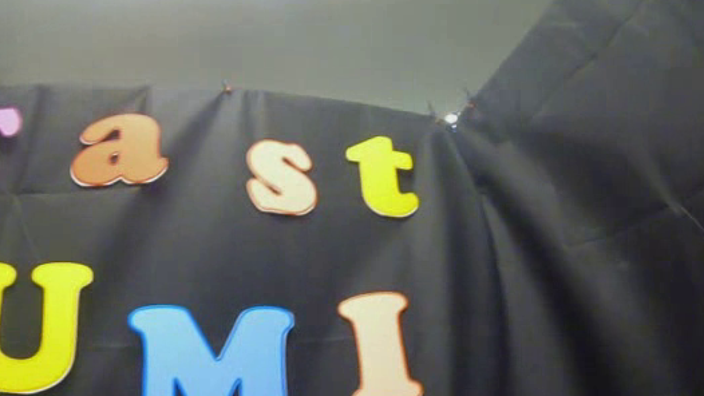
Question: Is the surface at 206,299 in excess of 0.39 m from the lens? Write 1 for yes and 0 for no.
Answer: 1

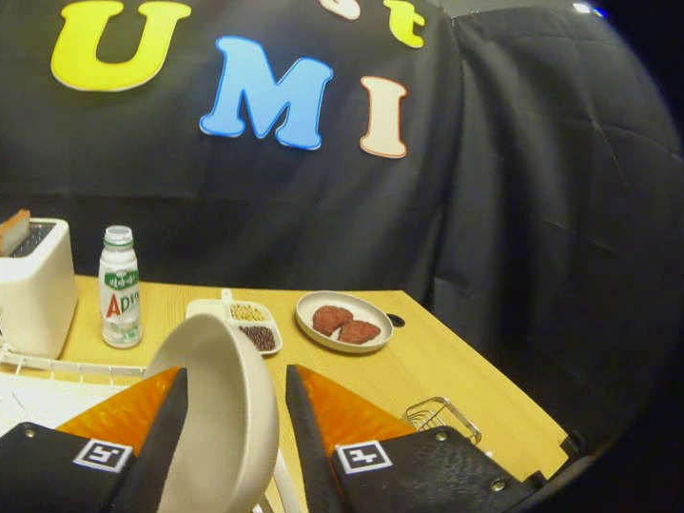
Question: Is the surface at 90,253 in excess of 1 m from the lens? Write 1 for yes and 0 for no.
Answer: 0

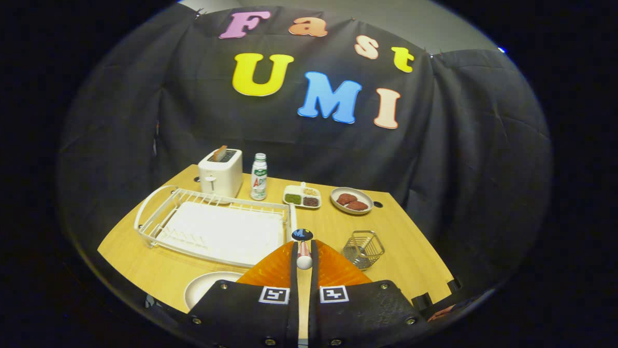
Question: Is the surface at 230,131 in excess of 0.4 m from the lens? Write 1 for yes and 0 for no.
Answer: 1

